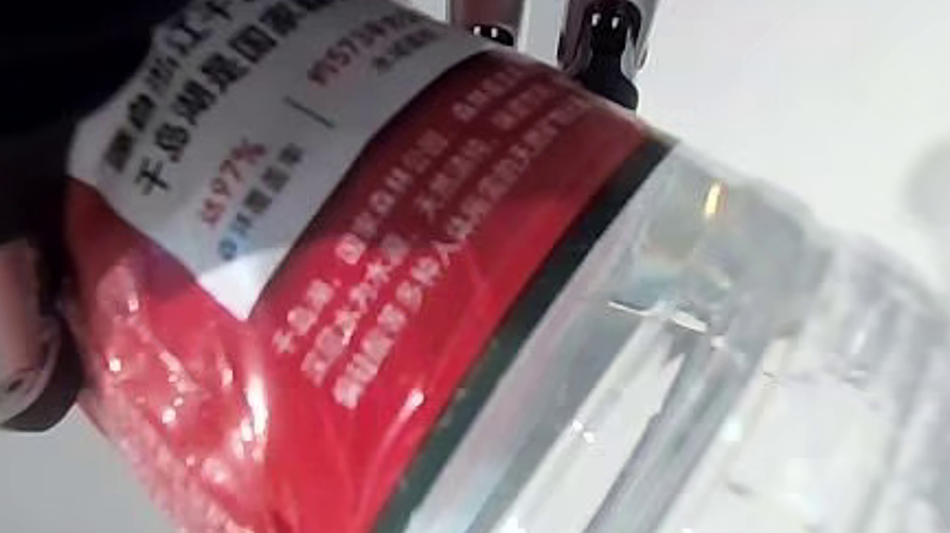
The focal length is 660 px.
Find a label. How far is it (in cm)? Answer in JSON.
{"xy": [308, 303], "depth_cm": 6.3}
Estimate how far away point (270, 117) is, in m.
0.07
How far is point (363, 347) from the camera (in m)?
0.06
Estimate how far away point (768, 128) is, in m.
0.43
